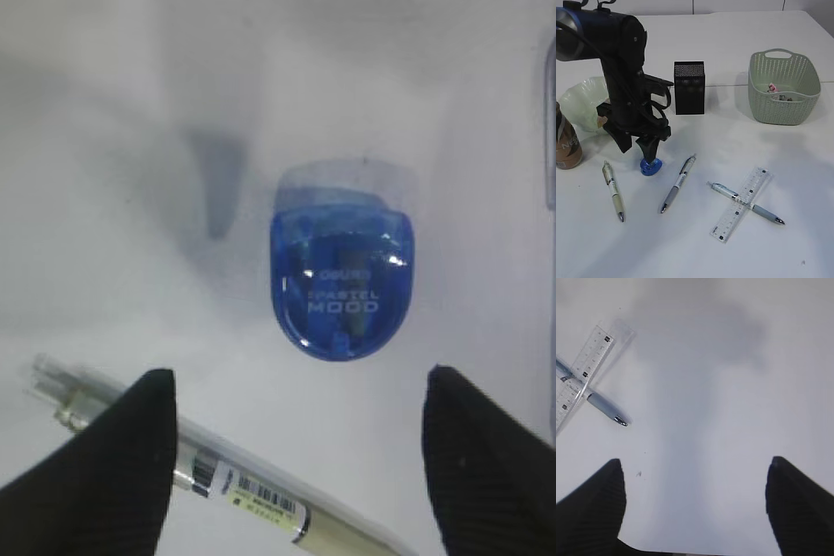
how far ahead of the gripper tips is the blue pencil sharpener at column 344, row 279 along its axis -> About 2.8 cm.
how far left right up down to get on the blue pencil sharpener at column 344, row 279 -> Right by 1.1 cm, then up by 1.8 cm.
